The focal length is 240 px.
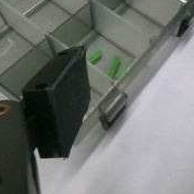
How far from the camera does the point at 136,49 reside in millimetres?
206

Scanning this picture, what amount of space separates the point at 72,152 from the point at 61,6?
0.468 feet

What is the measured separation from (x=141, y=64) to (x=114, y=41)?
0.149 feet

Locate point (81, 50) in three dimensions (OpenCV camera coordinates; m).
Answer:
(-0.007, -0.021, 0.110)

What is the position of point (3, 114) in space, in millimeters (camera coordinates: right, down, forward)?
(-28, 5, 80)

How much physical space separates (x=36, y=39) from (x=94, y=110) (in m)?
0.091

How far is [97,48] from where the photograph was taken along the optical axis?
0.226 meters

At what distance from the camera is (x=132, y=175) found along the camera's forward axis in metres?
0.180

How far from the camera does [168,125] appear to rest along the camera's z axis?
193mm

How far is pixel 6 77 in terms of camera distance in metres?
0.177

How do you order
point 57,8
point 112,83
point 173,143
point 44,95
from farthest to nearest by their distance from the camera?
point 57,8 → point 173,143 → point 112,83 → point 44,95

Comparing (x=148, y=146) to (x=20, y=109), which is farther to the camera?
(x=148, y=146)

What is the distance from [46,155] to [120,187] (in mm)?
104

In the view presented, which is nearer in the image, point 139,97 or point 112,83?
point 112,83

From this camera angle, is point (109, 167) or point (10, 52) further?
point (10, 52)

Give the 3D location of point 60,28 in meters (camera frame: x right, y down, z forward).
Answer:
(-0.027, -0.052, 0.187)

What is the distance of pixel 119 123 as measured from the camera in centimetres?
19.7

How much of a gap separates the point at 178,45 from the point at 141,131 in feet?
0.318

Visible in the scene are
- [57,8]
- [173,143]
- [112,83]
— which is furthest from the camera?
[57,8]

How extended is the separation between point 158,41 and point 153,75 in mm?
33

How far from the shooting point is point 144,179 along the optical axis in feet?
0.586

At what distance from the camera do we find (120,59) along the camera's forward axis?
8.63 inches

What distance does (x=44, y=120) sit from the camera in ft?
0.278
